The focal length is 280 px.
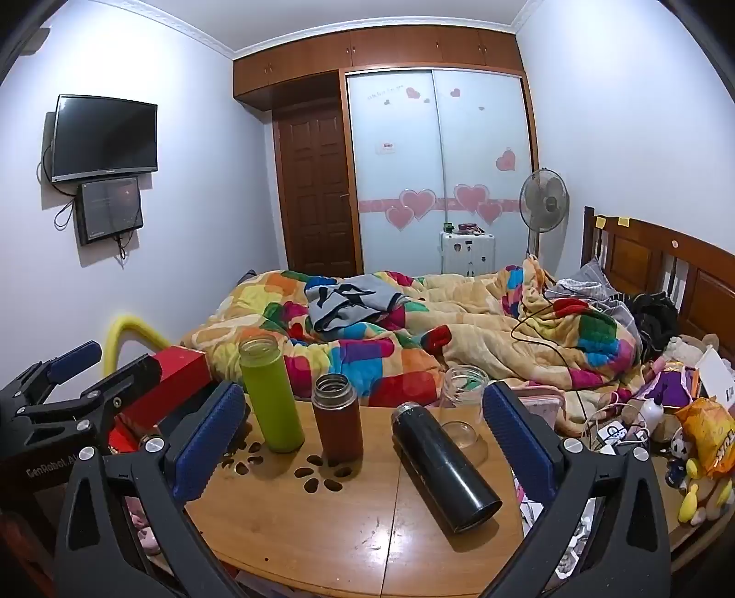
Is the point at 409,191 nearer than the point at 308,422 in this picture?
No

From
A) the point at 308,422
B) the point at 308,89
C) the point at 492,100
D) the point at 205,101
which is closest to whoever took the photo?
the point at 308,422

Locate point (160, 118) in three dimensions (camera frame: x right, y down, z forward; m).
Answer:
(-1.248, -1.164, 1.139)

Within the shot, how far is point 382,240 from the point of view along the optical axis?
2.275 metres

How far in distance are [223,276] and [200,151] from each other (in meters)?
1.003

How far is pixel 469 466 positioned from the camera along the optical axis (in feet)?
0.905

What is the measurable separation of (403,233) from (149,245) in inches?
72.37

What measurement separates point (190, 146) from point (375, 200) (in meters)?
1.490

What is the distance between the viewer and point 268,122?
2501 mm

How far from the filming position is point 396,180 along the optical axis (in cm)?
207.7

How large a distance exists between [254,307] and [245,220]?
1.575 metres

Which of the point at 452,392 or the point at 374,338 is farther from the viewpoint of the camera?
the point at 374,338

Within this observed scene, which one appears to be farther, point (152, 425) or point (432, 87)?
point (432, 87)

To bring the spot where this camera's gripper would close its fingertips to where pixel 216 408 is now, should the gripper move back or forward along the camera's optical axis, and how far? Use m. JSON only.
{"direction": "back", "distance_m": 0.035}

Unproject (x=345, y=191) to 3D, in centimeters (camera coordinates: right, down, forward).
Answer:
(-15.6, -115.8, 273.1)

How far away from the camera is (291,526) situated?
0.856 ft

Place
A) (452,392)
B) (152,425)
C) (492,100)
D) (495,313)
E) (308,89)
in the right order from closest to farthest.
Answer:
(452,392) < (152,425) < (495,313) < (492,100) < (308,89)

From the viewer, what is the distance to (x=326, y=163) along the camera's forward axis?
2.645m

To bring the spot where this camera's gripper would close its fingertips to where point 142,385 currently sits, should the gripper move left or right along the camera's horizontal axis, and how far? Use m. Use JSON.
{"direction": "left", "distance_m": 0.114}

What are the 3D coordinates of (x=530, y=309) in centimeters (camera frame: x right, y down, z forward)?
(54.9, 1.4, 80.3)

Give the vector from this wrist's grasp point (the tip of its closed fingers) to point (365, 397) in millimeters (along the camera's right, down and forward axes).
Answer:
(10, 182, 521)

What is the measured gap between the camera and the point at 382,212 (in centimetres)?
219.4

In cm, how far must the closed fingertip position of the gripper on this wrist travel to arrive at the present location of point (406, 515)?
26.6

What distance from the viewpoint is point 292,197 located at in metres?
2.833

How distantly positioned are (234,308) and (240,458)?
788mm

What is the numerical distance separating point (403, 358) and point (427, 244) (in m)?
1.705

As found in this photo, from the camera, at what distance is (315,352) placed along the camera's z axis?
725mm
